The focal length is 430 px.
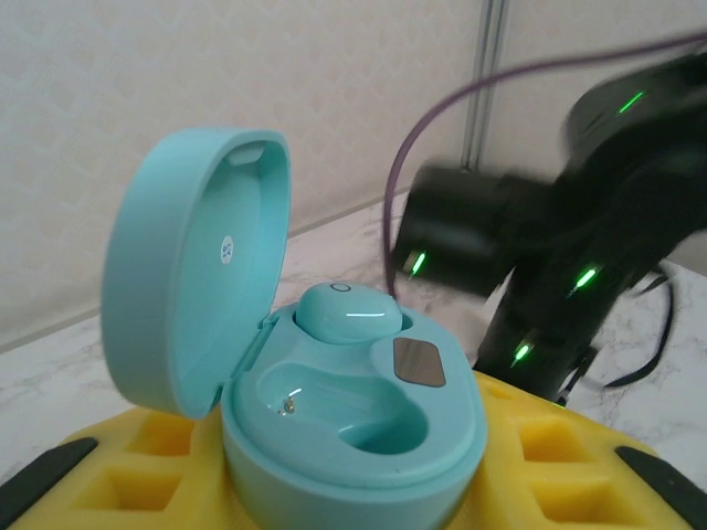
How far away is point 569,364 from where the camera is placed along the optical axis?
246 mm

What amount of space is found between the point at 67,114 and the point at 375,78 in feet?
1.436

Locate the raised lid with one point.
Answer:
(188, 265)

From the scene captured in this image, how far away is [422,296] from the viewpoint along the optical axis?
579mm

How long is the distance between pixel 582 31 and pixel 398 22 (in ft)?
0.977

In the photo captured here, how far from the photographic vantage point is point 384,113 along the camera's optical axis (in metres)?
0.744

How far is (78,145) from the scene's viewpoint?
48.6 cm

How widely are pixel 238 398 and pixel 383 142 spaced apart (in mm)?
759

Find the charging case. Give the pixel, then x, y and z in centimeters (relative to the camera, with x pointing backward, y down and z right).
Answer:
[331, 486], at (-5.0, 2.6, -0.2)

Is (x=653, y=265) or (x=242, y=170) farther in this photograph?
(x=653, y=265)

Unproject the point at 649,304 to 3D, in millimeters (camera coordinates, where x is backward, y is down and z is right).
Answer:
(-564, 53, 394)

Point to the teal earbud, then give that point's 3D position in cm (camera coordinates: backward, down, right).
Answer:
(348, 313), at (-7.9, 0.9, -0.1)

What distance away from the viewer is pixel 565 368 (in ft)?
0.811

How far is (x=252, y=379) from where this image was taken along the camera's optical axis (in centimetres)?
6.4

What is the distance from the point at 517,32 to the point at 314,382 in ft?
2.877

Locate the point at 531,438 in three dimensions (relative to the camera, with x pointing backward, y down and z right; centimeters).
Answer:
(-6.6, 2.7, 2.8)

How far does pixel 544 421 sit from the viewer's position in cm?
6.5

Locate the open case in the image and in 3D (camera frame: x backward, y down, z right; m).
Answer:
(331, 453), at (-0.052, 0.023, -0.002)

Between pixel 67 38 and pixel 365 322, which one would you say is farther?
pixel 67 38

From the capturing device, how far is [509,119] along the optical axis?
2.778 feet

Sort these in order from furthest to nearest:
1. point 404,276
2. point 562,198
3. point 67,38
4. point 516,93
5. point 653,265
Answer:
point 516,93
point 67,38
point 404,276
point 562,198
point 653,265
